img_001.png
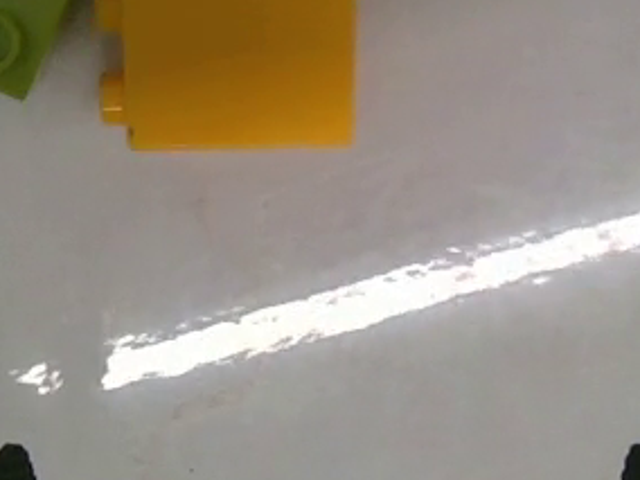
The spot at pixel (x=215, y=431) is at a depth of 185 mm.
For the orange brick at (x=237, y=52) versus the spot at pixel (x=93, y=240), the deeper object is the spot at pixel (x=93, y=240).
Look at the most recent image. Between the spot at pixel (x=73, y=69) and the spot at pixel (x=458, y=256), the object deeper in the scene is the spot at pixel (x=458, y=256).
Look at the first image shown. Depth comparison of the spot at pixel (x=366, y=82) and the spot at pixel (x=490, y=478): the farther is the spot at pixel (x=490, y=478).
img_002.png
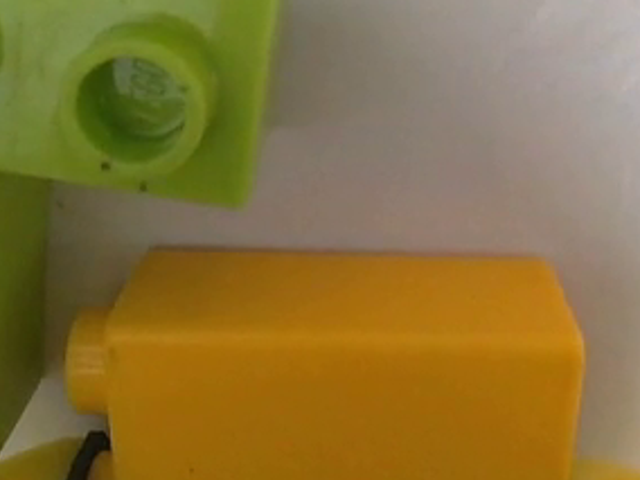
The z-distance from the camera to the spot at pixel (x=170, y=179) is 62 mm.
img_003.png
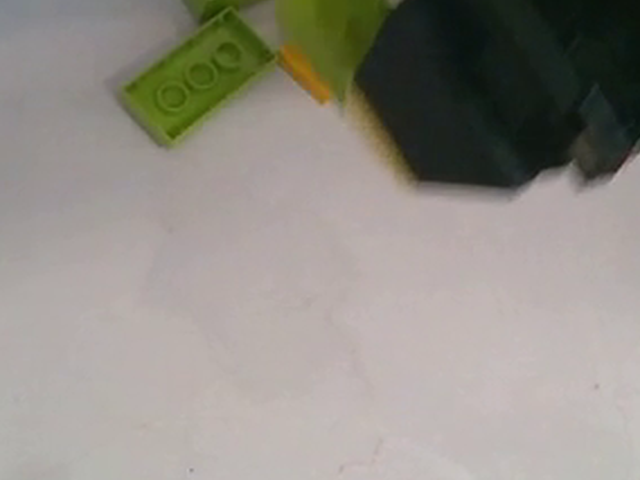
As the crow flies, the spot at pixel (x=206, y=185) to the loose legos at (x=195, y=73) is 48 mm.
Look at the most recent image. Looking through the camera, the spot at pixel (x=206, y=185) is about 366 mm away.
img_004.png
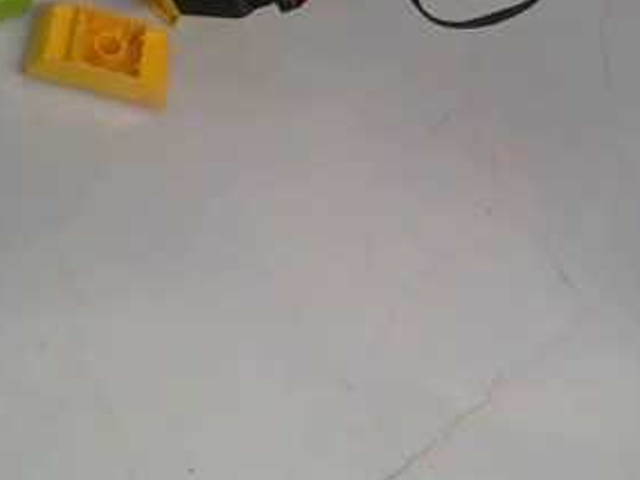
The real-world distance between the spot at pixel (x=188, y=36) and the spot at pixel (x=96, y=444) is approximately 197 mm.
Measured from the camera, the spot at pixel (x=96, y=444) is 345 mm away.
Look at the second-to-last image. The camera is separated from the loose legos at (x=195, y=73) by 369 mm.
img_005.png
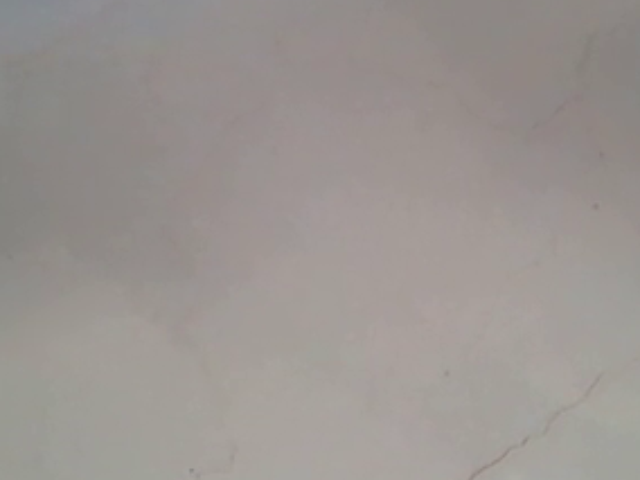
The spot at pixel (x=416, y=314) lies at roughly 413 mm from the camera.
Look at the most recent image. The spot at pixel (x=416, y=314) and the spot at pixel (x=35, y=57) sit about 206 mm from each other.
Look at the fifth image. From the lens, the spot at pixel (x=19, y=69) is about 379 mm away.
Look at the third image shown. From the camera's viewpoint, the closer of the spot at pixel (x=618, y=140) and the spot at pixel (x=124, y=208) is the spot at pixel (x=618, y=140).
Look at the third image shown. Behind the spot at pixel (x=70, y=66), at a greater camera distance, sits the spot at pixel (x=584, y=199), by 59 mm.
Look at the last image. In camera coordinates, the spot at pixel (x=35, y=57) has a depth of 383 mm.
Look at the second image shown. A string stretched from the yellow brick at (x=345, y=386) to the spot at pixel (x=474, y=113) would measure 26 mm.
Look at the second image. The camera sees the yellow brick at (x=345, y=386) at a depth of 70 mm.
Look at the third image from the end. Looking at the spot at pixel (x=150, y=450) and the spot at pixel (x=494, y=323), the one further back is the spot at pixel (x=494, y=323).
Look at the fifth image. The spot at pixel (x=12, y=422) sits 336 mm from the camera.
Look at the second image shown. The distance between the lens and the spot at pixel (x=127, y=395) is 71 mm.
